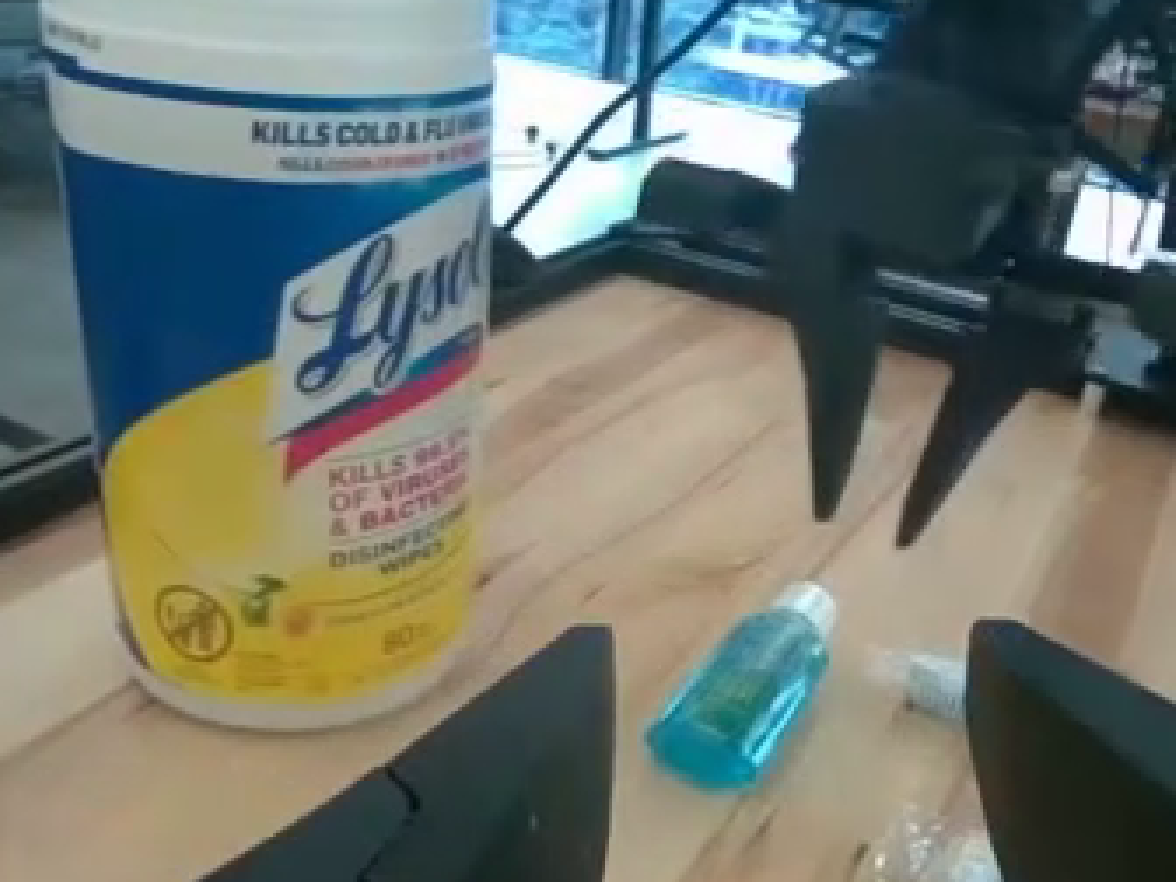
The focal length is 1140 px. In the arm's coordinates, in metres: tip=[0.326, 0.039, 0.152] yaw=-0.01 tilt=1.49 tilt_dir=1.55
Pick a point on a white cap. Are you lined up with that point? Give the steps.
White cap: at (806, 600)
Spot straight below the gripper: below the picture
Error right in the picture ~ 0.044 m
Error up in the picture ~ 0.241 m
Picture right, in the arm's axes = (cos(yaw), sin(yaw)) = (cos(-0.01), sin(-0.01)) = (1.000, -0.010)
Picture up, in the arm's axes = (-sin(yaw), cos(yaw)) = (0.010, 1.000)
Move = error right * picture right + error up * picture up = 0.044 * (1.000, -0.010) + 0.241 * (0.010, 1.000) = (0.046, 0.241) m
Goal = tip + move = (0.326, 0.039) + (0.046, 0.241) = (0.372, 0.280) m
Distance to move = sqrt(0.046**2 + 0.241**2) = 0.245 m
Lined up (within 0.02 m)? 0.245 >= 0.02, so no
